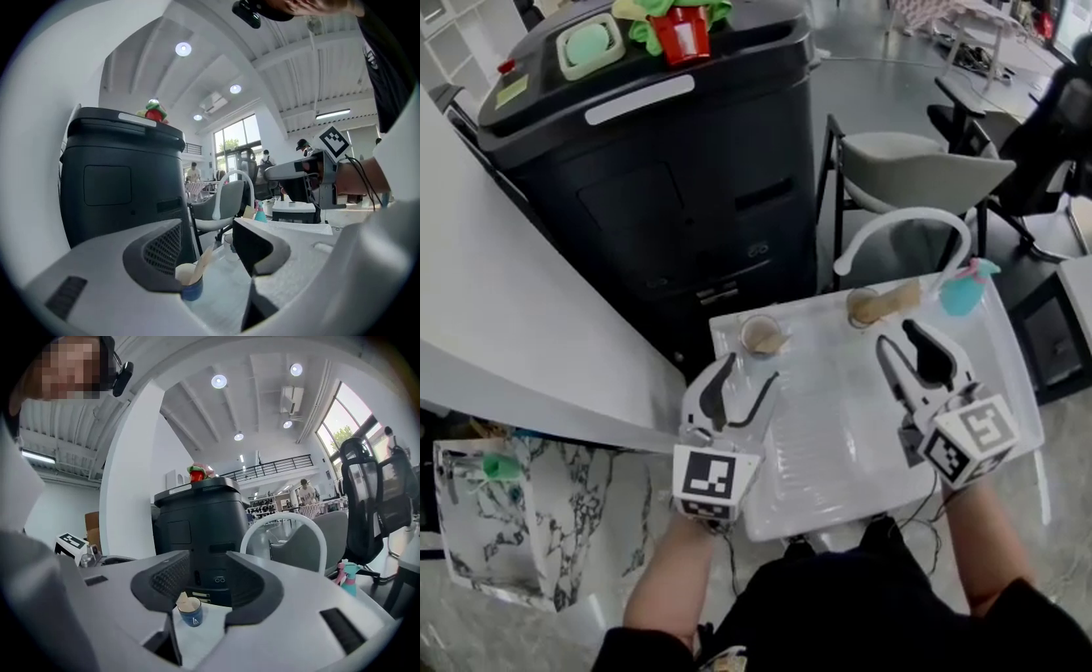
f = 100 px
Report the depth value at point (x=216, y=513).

0.46 m

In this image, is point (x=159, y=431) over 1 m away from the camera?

Yes

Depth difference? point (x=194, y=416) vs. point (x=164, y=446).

1.91 m

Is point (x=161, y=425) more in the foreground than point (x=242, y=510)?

No

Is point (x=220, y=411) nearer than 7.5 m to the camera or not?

Yes

